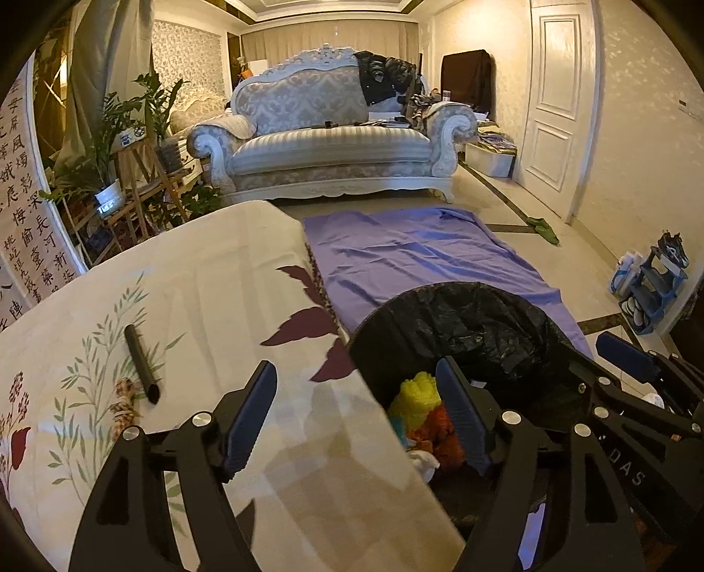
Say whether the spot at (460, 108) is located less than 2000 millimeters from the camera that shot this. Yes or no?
yes

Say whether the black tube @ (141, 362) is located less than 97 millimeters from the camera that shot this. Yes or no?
no

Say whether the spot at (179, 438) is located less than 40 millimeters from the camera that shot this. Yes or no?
no

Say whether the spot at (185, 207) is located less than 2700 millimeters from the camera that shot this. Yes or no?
yes

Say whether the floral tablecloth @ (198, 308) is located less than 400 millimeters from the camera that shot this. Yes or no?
yes

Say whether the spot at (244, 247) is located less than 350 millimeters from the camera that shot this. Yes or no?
yes

